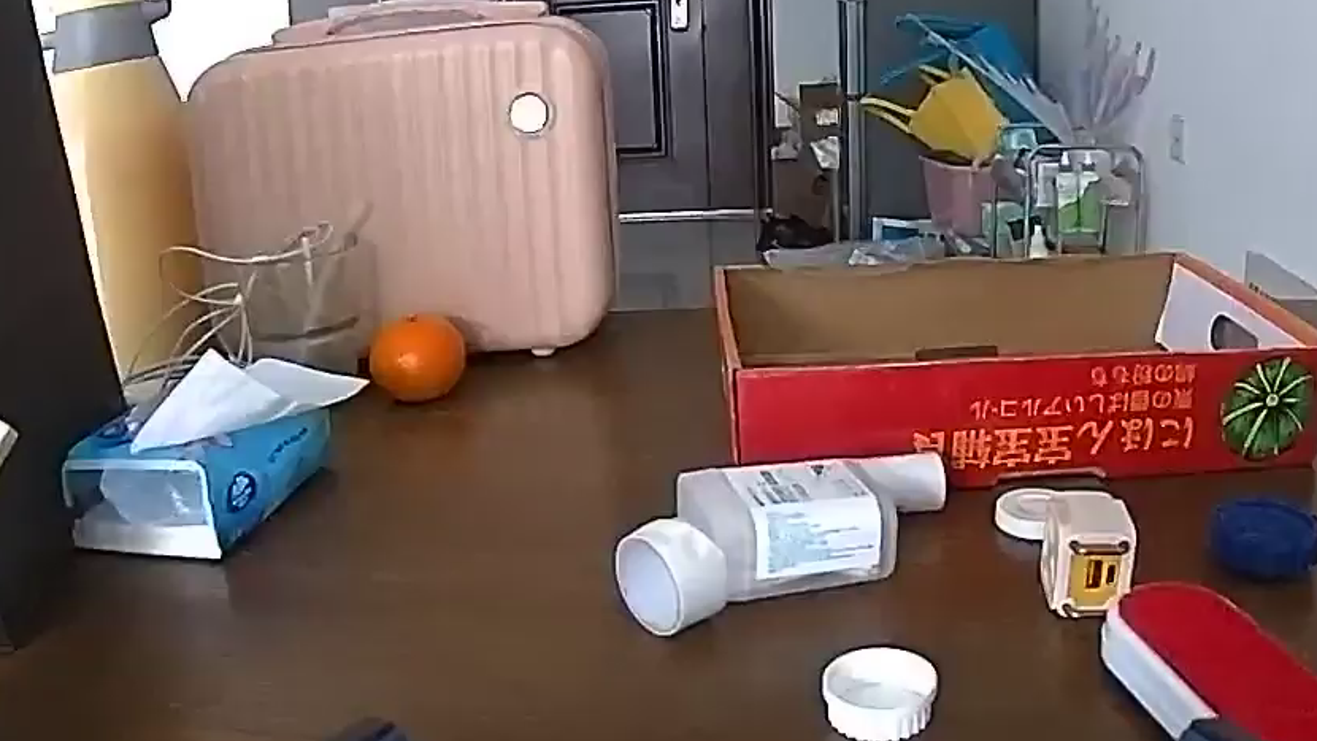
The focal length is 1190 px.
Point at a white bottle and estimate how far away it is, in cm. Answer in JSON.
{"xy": [765, 530], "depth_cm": 49.3}
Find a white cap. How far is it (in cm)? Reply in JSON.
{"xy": [667, 567], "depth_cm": 46.9}
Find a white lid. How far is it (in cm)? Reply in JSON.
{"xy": [879, 695], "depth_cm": 42.5}
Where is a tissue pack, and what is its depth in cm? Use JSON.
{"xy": [200, 494], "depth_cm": 53.6}
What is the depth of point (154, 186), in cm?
77.8
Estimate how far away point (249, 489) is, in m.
0.57
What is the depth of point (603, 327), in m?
0.90
